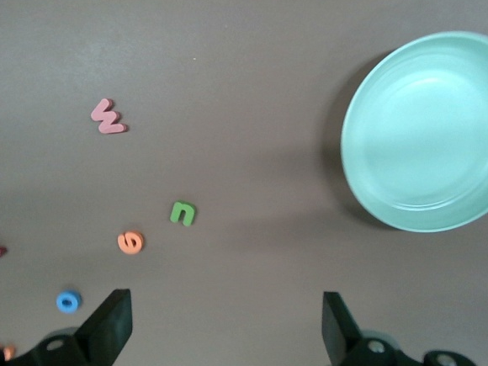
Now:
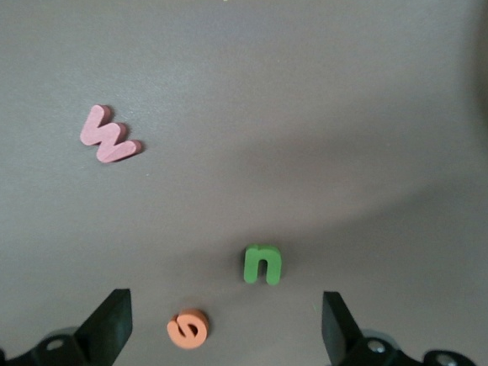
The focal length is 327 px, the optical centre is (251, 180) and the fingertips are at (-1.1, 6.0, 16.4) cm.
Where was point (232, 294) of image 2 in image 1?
[161, 226]
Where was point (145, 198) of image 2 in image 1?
[121, 158]
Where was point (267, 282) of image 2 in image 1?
[183, 224]
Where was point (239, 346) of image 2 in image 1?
[159, 258]
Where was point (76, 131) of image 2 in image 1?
[88, 111]
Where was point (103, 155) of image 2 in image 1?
[102, 128]
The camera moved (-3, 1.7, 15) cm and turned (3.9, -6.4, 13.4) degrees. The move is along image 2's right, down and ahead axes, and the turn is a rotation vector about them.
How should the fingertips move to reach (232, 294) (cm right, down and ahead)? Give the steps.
Same point in image 1: (161, 226)
Lens distortion: small
Corrected for the turn = (161, 226) rotated by (-3.9, 6.4, -13.4) degrees = (213, 263)
Disparity in y = 263 - 294 = -31 px
Pixels from centre = 263 - 180 = 83 px
Depth = (focal length * move down - pixels from centre * move ahead) / disparity = (327 * 1.7 - 83 * 15) / (-31) = (555.9 - 1245) / (-31) = -689.1 / (-31) = 22.2 cm
Right of the camera = (x - centre x) * depth / focal length = (232 - 251) * 22.2 / 327 = -1.3 cm
Down from the camera = (y - centre y) * depth / focal length = (294 - 180) * 22.2 / 327 = 7.7 cm
Offset = (right, down, depth) - fingertips = (-1.3, 7.7, 22.2) - (-1.1, 6.0, 16.4) = (-0.2, 1.7, 5.8) cm
Would the fingertips close on that exact spot? no
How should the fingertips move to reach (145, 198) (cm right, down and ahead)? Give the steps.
Same point in image 1: (121, 158)
Lens distortion: small
Corrected for the turn = (121, 158) rotated by (-3.9, 6.4, -13.4) degrees = (162, 206)
Disparity in x = 162 - 145 = 17 px
Pixels from centre = 162 - 251 = -89 px
Depth = (focal length * move right - pixels from centre * move ahead) / disparity = (327 * (-3) - (-89) * 15) / 17 = (-981 - (-1335)) / 17 = 354 / 17 = 20.8 cm
Right of the camera = (x - centre x) * depth / focal length = (145 - 251) * 20.8 / 327 = -6.7 cm
Down from the camera = (y - centre y) * depth / focal length = (198 - 180) * 20.8 / 327 = 1.1 cm
Offset = (right, down, depth) - fingertips = (-6.7, 1.1, 20.8) - (-1.1, 6.0, 16.4) = (-5.6, -4.9, 4.4) cm
Would the fingertips close on that exact spot? no
